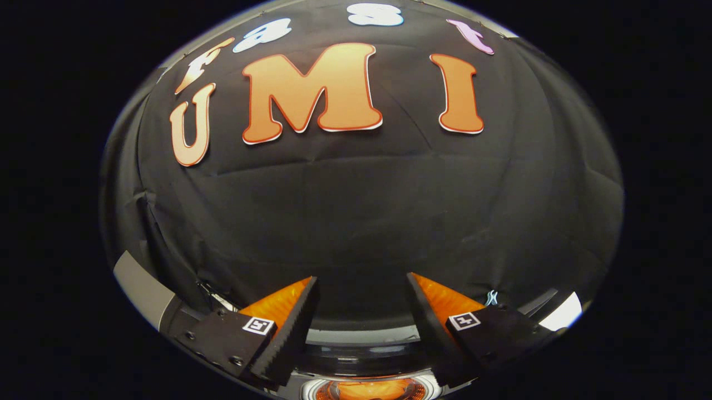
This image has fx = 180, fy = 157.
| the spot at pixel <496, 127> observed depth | 16 inches |
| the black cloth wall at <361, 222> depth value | 20 inches |
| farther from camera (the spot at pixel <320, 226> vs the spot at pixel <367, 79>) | the spot at pixel <320, 226> |
